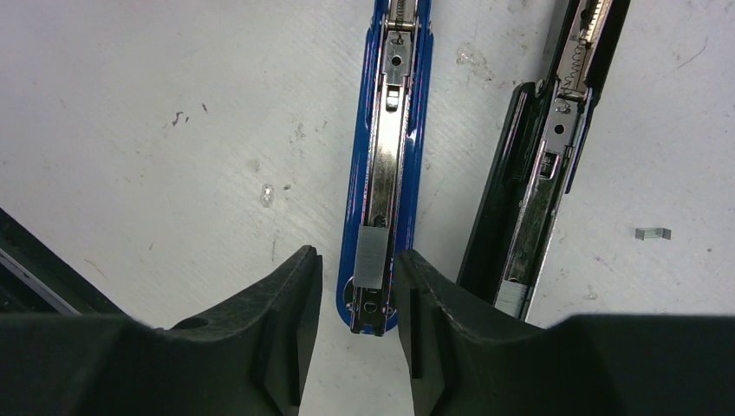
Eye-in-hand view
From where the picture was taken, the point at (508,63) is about eighteen centimetres away.
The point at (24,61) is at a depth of twenty centimetres.
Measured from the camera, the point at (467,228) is nineteen centimetres away.
